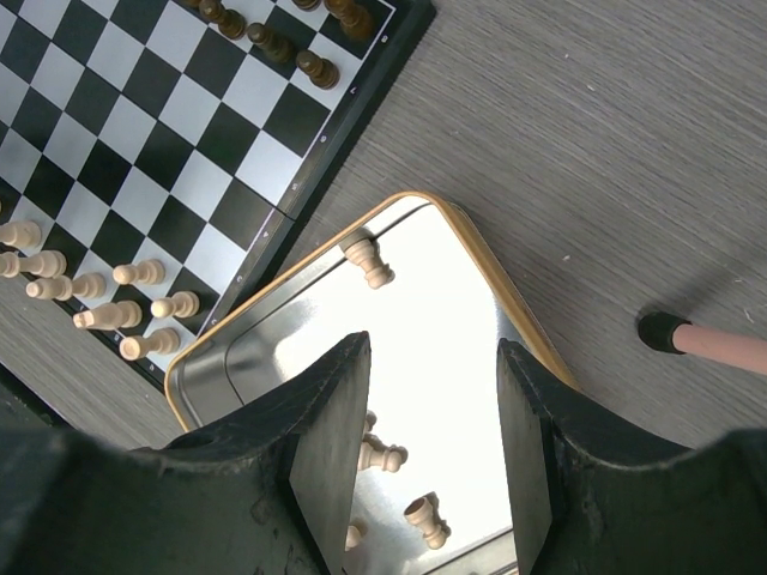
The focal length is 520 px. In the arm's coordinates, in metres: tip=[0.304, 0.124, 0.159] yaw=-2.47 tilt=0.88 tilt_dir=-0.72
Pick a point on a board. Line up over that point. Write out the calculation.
Board: pixel (156, 143)
Spot straight below the gripper: (489, 314)
Error right in the image ≈ -0.202 m
Error up in the image ≈ 0.102 m
Image right, in the arm's axes = (cos(yaw), sin(yaw)) = (cos(-2.47), sin(-2.47)) = (-0.783, -0.622)
Image up, in the arm's axes = (-sin(yaw), cos(yaw)) = (0.622, -0.783)
Move = error right × image right + error up × image up = -0.202 × (-0.783, -0.622) + 0.102 × (0.622, -0.783) = (0.222, 0.046) m
Target = tip + move = (0.304, 0.124) + (0.222, 0.046) = (0.526, 0.170) m
Length of the move = √(0.222² + 0.046²) = 0.227 m
Lined up before moving (within 0.02 m)? 0.227 ≥ 0.02, so no
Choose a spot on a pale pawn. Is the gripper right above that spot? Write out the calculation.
Pale pawn: pixel (159, 342)
Spot straight below the gripper: (489, 314)
Error right in the image ≈ -0.195 m
Error up in the image ≈ -0.019 m
Image right, in the arm's axes = (cos(yaw), sin(yaw)) = (cos(-2.47), sin(-2.47)) = (-0.783, -0.622)
Image up, in the arm's axes = (-sin(yaw), cos(yaw)) = (0.622, -0.783)
Move = error right × image right + error up × image up = -0.195 × (-0.783, -0.622) + (-0.019) × (0.622, -0.783) = (0.141, 0.136) m
Target = tip + move = (0.304, 0.124) + (0.141, 0.136) = (0.445, 0.260) m
Length of the move = √(0.141² + 0.136²) = 0.196 m
Lined up (within 0.02 m)? 0.196 ≥ 0.02, so no
